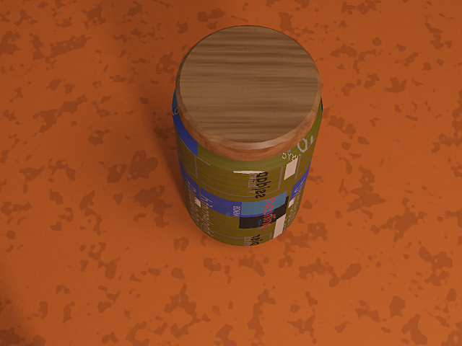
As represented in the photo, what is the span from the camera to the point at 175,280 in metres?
0.392

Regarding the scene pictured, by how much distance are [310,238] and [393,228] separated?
1.97 inches

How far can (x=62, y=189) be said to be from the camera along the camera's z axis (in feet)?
1.363

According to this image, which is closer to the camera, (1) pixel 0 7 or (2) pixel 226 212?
(2) pixel 226 212

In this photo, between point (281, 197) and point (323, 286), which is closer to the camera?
point (281, 197)

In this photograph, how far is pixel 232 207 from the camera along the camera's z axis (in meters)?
0.344

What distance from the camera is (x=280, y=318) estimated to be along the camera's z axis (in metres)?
0.383

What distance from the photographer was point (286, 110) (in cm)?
29.6

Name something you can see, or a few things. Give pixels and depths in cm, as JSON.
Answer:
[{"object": "jar", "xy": [245, 131], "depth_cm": 29.2}]

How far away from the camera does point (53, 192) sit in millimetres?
415

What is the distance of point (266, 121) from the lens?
0.965 ft

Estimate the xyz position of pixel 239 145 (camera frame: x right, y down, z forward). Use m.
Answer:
(0.003, -0.011, 0.290)

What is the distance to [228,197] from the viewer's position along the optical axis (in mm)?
334

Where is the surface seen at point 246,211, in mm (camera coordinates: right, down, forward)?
(8, 19, 347)

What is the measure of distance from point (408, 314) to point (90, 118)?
22.5cm

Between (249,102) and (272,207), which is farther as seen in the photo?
(272,207)

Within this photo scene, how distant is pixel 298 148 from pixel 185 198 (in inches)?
4.05

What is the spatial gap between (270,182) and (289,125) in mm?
35
